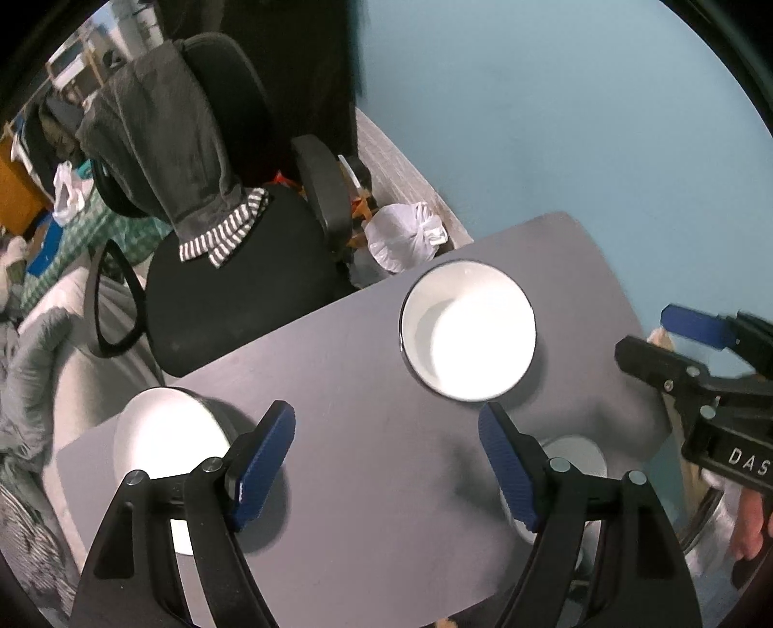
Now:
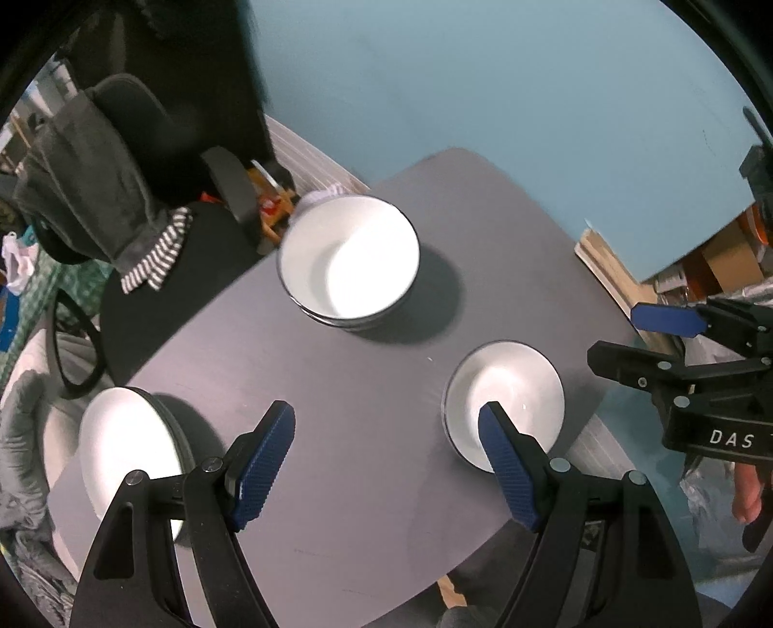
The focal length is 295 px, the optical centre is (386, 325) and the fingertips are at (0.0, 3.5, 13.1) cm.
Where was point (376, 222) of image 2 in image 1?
[493, 292]
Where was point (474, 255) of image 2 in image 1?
[561, 335]
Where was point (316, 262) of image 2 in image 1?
[425, 315]
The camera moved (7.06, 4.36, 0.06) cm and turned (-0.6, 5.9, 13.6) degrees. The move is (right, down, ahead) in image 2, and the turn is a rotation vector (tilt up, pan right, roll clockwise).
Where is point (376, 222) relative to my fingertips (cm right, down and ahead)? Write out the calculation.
In image 1: (493, 292)
Lens distortion: too large to triangulate
Depth by eye ≈ 26.0 cm
Right of the camera ≈ -0.9 cm
Down from the camera ≈ -9.4 cm
From the fingertips = (right, down, depth) - fingertips = (-0.9, -9.4, 26.0) - (0.0, 3.5, 13.1) = (-0.9, -12.9, 12.9) cm
Between the fingers? no
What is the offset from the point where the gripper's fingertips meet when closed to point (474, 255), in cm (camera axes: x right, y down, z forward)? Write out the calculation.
In image 1: (561, 335)
Lens distortion: too large to triangulate
Depth by eye ≈ 32.3 cm
Right of the camera ≈ 10.1 cm
Down from the camera ≈ -8.0 cm
From the fingertips = (right, down, depth) - fingertips = (10.1, -8.0, 32.3) - (0.0, 3.5, 13.1) = (10.1, -11.5, 19.2) cm
Between the fingers? no
